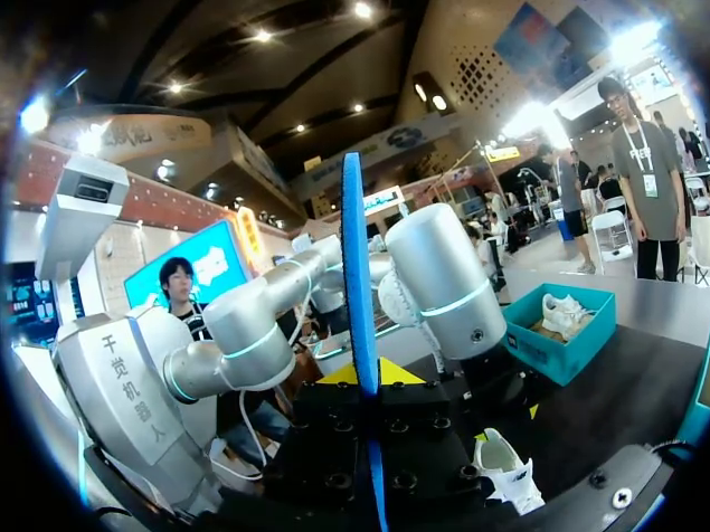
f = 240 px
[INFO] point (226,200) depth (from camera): 15.1 feet
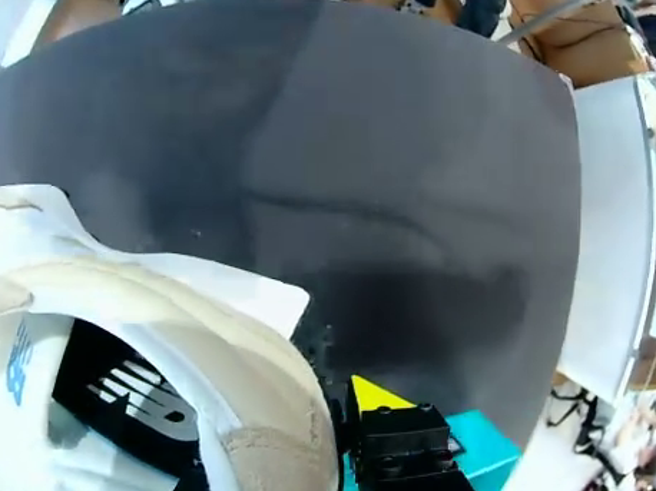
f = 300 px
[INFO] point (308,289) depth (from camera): 1.2 feet
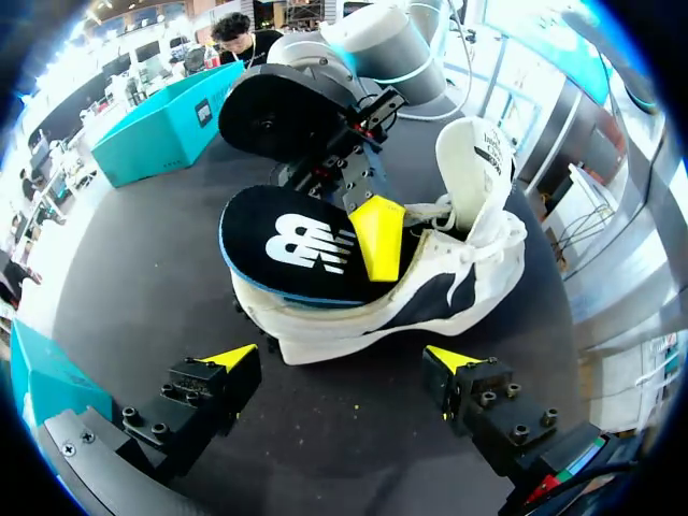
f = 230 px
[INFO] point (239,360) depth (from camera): 0.3 feet
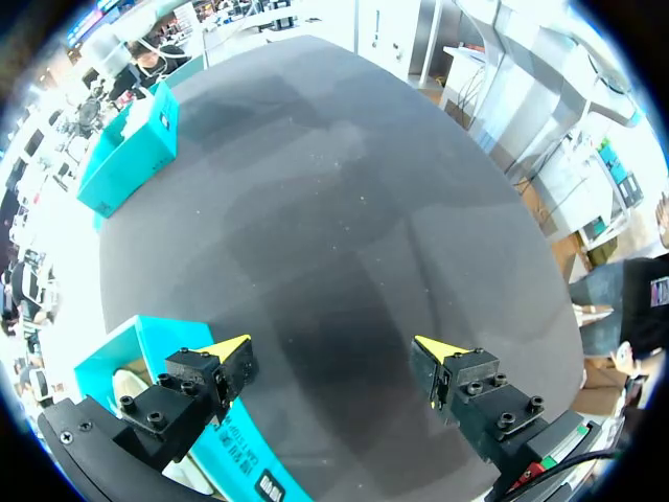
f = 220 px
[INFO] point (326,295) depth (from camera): 1.0 feet
